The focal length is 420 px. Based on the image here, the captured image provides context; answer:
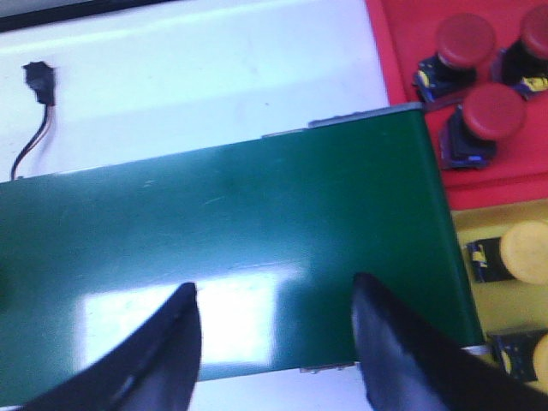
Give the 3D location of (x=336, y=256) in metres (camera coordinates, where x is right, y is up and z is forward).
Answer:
(0.040, -0.038, 0.265)

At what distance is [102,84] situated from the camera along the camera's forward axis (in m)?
0.385

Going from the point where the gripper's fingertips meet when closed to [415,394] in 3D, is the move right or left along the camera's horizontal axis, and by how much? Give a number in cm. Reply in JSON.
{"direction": "right", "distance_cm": 1.8}

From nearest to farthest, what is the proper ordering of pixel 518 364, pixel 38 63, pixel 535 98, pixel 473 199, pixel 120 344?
pixel 120 344 < pixel 518 364 < pixel 473 199 < pixel 535 98 < pixel 38 63

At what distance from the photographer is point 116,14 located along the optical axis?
1.312 ft

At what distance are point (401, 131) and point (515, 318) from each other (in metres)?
0.166

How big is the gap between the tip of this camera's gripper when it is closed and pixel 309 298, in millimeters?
148

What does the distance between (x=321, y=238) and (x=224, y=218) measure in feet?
0.210

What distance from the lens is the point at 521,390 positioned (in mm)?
62

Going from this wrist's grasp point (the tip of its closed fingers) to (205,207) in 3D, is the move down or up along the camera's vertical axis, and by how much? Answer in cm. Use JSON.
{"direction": "up", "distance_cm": 2.4}

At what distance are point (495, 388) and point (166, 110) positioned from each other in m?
0.352

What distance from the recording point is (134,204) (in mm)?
282

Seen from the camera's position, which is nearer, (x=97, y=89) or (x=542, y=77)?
(x=542, y=77)

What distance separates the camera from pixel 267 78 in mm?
373

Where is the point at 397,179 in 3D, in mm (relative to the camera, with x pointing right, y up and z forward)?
(81, 11, 272)

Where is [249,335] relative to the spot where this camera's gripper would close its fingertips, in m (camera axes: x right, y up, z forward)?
(-0.016, -0.053, 0.142)

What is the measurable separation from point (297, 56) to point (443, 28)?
5.12 inches

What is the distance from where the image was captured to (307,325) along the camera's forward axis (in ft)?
0.841

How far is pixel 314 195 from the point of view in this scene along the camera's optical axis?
274 millimetres

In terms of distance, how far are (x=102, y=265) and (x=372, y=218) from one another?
177 mm

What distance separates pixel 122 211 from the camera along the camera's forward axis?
282mm

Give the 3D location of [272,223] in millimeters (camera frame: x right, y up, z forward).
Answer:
(1, -18, 272)

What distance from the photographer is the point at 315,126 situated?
284 millimetres

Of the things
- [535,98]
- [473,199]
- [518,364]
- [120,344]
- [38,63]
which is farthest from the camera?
[38,63]

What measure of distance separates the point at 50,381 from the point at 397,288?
22.1 cm

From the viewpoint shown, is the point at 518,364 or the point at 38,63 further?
the point at 38,63

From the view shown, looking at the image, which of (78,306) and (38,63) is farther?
(38,63)
